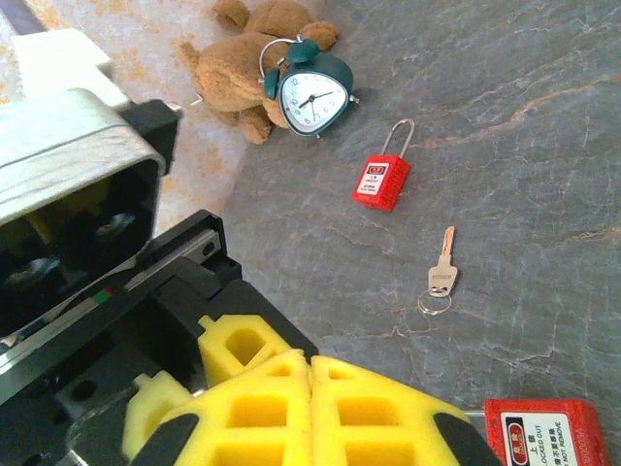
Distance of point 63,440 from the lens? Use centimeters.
Depth: 11.1 cm.
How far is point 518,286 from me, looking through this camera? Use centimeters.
Its depth is about 22.6 cm.
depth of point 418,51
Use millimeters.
I'd say 394 mm.
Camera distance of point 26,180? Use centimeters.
Close to 6.2 cm.
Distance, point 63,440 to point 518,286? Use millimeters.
My estimate is 230 mm.
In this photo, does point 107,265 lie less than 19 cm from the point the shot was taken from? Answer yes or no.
Yes
